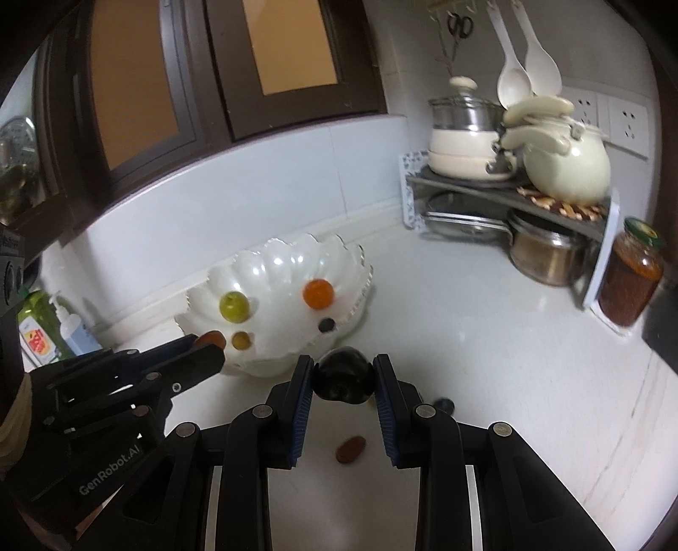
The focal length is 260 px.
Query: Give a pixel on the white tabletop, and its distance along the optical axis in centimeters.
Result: (x=487, y=339), 28.2 cm
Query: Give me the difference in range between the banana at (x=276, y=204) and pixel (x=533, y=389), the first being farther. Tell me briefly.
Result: I can't tell, because I don't see any banana.
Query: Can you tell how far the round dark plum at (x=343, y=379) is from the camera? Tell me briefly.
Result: About 10.6 cm from the camera.
